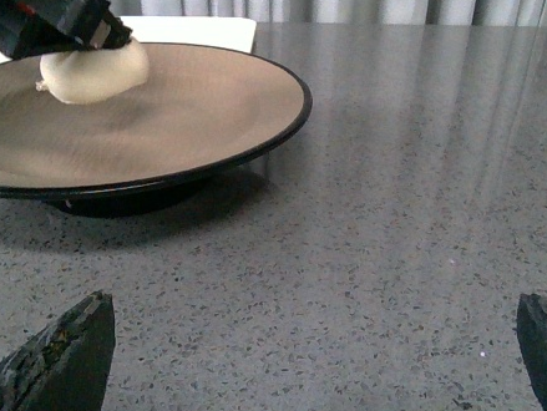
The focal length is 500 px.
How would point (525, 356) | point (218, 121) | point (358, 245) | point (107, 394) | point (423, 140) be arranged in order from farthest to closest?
point (423, 140)
point (218, 121)
point (358, 245)
point (107, 394)
point (525, 356)

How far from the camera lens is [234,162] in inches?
8.90

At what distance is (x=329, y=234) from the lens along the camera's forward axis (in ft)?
0.82

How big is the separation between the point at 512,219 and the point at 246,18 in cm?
53.8

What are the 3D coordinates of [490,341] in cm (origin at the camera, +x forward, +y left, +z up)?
(19.1, -8.3, -5.2)

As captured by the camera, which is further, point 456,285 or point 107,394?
point 456,285

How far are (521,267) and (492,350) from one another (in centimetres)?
6.1

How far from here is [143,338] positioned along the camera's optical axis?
18.9cm

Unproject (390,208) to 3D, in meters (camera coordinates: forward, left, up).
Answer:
(0.274, -0.064, -0.002)

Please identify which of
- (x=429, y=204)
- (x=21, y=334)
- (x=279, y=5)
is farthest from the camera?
(x=279, y=5)

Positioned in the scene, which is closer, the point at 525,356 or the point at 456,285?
the point at 525,356

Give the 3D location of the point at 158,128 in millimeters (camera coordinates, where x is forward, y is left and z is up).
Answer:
(320, 74, 50)

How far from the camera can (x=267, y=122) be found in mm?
272

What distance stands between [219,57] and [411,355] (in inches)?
9.88

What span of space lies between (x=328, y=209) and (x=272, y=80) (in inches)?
3.96

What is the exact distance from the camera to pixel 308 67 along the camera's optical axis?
0.51 metres

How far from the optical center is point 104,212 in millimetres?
263

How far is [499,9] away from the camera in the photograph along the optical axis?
0.69m

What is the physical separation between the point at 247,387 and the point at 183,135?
18.2cm

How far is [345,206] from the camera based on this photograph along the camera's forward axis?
0.28m

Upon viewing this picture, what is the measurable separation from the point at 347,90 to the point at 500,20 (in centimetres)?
39.0

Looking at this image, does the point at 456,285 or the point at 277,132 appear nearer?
the point at 456,285

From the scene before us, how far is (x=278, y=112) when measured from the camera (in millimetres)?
279
